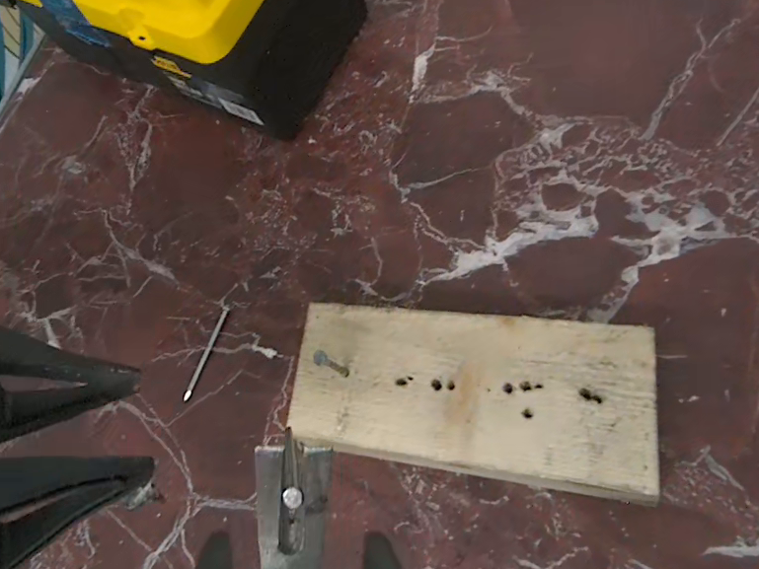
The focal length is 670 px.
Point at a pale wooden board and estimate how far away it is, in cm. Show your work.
Location: (581, 445)
Opposite edges: (298, 359), (655, 417)
Size in the image = √((655 − 298)² + (417 − 359)²) = 362 px
True size ≈ 19.9 cm
Distance = focal length × true size / size in the image = 670 × 19.9 / 362 = 36.8 cm
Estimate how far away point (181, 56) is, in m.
0.475
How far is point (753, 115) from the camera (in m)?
0.421
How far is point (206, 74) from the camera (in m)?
0.466
